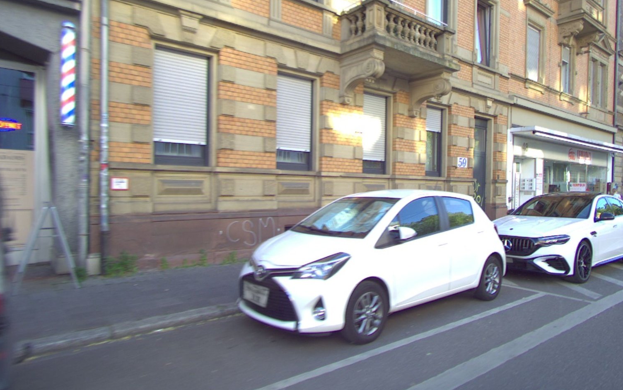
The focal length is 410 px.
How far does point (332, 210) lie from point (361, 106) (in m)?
5.20

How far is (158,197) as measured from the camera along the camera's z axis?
7296 millimetres

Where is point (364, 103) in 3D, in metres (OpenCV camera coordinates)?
(1.28, -2.13, 9.86)

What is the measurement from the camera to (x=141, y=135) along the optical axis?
687 cm

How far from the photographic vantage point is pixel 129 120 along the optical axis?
6.81 metres

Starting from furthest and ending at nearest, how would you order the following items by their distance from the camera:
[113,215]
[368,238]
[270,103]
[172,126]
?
[270,103], [172,126], [113,215], [368,238]

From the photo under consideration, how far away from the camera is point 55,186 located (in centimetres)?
659

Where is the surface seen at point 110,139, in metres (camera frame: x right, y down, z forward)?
(-3.18, -0.85, 6.67)

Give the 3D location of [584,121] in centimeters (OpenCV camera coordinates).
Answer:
(1226, -315, 1792)

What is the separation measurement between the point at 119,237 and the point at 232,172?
223 centimetres

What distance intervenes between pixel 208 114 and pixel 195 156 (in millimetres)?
809

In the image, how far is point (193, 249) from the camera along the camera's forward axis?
7.65m

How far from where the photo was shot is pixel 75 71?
6.34 meters

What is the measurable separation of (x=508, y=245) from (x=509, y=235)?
0.20 meters

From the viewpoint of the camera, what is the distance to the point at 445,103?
12073 mm

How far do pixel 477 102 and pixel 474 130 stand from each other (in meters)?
0.85

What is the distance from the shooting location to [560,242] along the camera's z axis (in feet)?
21.6

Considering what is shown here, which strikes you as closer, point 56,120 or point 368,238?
point 368,238

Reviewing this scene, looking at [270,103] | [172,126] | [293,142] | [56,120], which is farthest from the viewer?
[293,142]

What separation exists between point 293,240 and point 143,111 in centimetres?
392

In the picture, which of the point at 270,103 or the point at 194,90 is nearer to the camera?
the point at 194,90

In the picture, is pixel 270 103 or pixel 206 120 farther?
pixel 270 103

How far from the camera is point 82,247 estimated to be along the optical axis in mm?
6326
